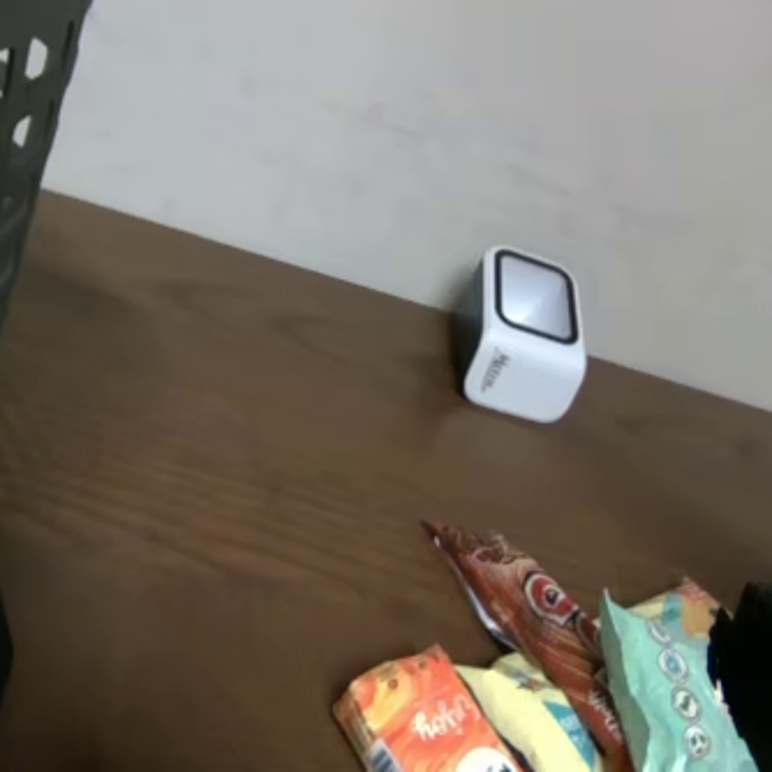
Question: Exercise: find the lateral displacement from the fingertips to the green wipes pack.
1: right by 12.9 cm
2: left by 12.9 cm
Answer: 1

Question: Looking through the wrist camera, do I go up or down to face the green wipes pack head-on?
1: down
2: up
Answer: 1

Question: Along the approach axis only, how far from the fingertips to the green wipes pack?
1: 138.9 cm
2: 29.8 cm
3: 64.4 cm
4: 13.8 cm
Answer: 4

